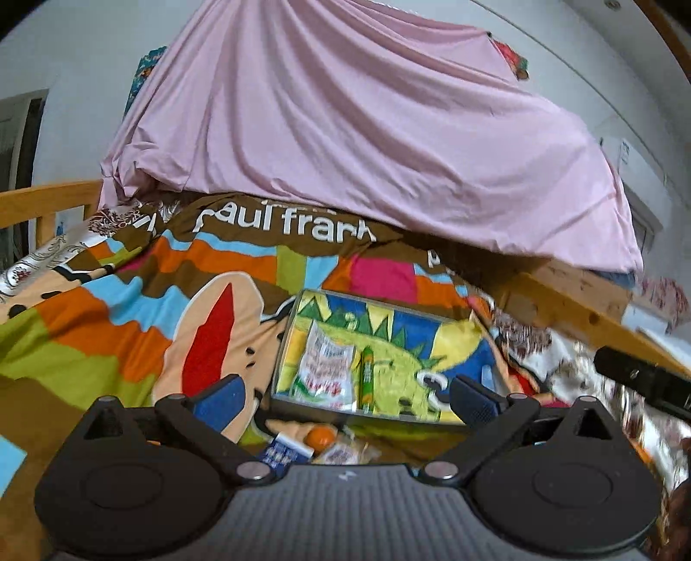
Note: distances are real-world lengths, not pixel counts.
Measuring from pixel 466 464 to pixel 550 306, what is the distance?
0.743m

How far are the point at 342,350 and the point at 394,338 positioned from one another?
11.3cm

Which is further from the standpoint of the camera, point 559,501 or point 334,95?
point 334,95

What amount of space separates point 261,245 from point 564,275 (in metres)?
0.690

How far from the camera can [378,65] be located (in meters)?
0.668

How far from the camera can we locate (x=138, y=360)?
0.994ft

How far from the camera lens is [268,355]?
418 millimetres

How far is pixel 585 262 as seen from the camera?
671 millimetres

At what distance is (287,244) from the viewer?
60.2cm

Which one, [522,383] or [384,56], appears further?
[384,56]

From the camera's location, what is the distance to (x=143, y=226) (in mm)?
526

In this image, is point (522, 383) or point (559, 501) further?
point (522, 383)

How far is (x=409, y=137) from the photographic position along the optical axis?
0.686m

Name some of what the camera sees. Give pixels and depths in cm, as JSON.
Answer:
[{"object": "green stick snack", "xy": [367, 380], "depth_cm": 43.1}, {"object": "white snack packet", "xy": [324, 367], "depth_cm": 44.3}, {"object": "pink sheet", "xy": [367, 130], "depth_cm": 70.3}, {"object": "dinosaur-print tray", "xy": [285, 345], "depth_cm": 44.1}]

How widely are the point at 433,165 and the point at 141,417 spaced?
2.459 ft

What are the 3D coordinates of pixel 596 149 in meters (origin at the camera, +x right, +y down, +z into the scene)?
(0.802, -0.484, 0.709)

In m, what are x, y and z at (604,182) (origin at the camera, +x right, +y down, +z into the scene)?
(0.775, -0.353, 0.684)

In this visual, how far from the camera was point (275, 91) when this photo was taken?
72.0cm
